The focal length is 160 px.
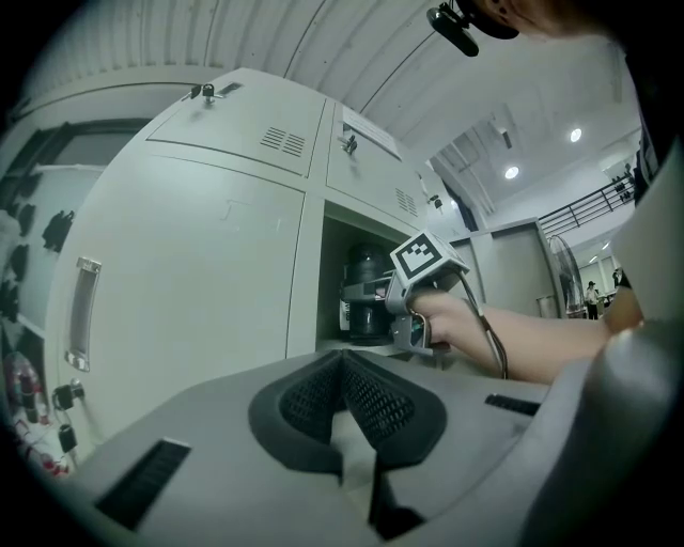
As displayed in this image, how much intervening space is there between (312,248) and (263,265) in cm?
6.2

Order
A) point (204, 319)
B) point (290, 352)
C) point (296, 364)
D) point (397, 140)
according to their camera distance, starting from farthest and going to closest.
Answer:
point (397, 140)
point (290, 352)
point (204, 319)
point (296, 364)

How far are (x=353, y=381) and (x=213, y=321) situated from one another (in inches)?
5.09

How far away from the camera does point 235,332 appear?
5.04 inches

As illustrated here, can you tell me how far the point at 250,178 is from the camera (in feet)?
0.57

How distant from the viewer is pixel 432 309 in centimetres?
18.9

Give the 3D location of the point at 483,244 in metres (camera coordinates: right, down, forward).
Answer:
(0.288, -0.057, 0.264)

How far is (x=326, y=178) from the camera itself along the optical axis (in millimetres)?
242

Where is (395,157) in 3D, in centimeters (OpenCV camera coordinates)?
(17.0, -36.1, 43.1)

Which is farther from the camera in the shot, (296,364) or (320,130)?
(320,130)

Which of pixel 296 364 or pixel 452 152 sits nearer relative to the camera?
pixel 296 364

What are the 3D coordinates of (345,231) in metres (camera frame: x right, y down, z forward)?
(0.008, -0.080, 0.310)

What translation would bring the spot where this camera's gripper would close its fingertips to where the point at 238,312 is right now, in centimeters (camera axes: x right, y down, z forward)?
(-10.5, -1.5, 2.4)

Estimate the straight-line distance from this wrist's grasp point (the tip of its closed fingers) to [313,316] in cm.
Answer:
7.3

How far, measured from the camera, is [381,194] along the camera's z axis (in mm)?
310

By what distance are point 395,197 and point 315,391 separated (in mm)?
383

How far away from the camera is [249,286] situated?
0.14 m

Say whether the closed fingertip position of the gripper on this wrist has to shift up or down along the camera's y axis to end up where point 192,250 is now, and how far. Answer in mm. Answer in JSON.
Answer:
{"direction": "up", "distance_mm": 74}

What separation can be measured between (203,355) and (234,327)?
3.9 centimetres

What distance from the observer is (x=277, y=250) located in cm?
16.9

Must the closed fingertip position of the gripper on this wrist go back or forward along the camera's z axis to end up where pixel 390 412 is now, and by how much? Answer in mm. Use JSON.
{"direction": "back", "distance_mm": 48}

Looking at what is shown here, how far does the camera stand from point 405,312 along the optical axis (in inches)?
7.72

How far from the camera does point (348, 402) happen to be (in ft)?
0.30

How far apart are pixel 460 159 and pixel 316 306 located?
5810 millimetres

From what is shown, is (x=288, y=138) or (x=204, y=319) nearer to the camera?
(x=204, y=319)

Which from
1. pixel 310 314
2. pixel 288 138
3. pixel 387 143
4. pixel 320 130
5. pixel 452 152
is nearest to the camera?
pixel 310 314

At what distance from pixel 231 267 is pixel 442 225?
1.831 feet
